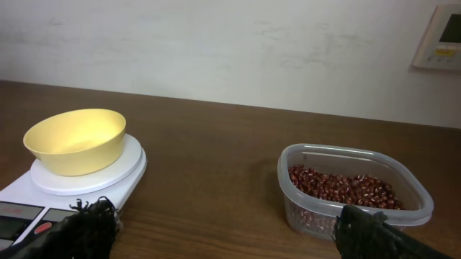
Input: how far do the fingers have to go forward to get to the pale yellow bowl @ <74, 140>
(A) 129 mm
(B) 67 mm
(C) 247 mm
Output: (C) 247 mm
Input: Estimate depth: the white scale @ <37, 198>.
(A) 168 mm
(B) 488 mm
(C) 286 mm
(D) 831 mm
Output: (C) 286 mm
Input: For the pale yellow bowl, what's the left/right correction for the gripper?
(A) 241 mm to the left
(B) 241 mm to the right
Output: (A) 241 mm to the left
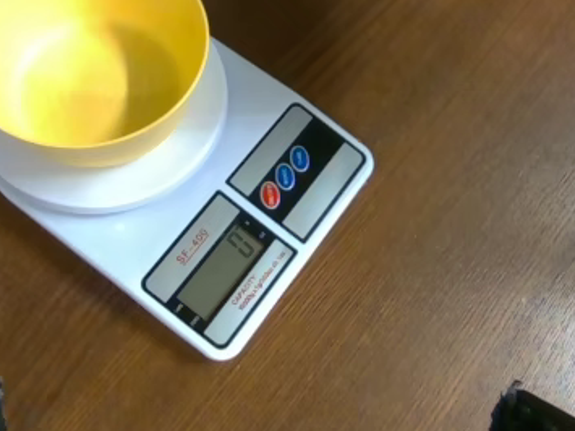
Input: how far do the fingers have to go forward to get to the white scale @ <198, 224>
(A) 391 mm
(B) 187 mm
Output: (B) 187 mm
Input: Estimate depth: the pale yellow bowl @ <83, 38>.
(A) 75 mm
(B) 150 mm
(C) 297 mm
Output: (C) 297 mm
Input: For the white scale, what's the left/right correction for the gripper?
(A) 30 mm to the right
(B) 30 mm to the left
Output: (B) 30 mm to the left
